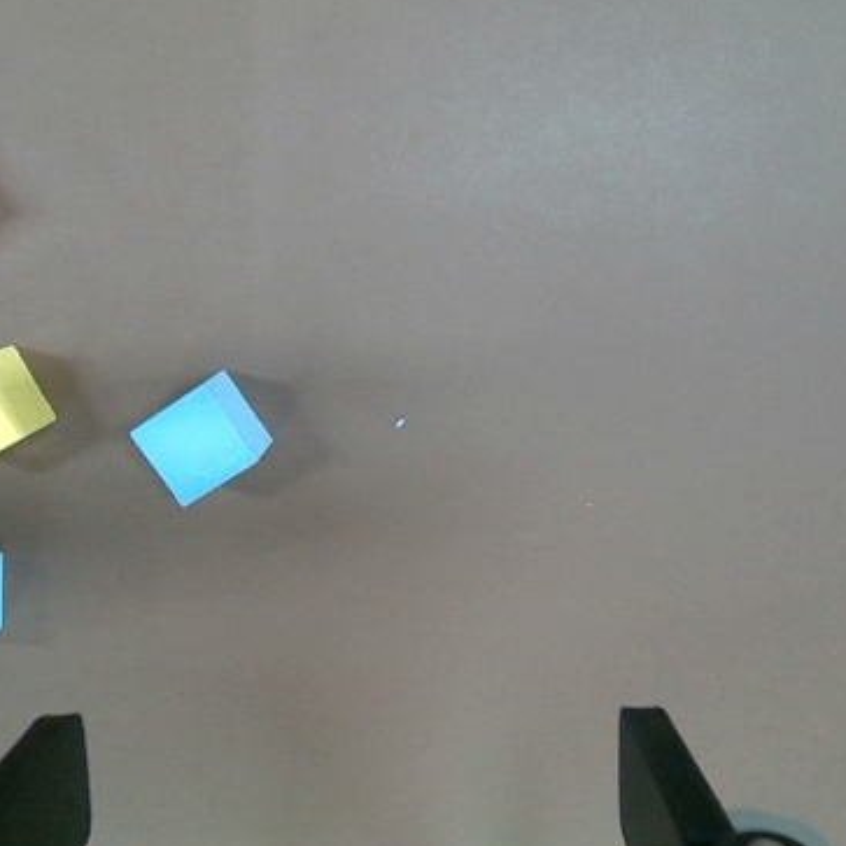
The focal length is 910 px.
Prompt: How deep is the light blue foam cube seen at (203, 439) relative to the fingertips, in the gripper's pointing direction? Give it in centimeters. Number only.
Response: 41.4

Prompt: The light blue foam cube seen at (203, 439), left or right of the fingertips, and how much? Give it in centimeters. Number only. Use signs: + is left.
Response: 11.9

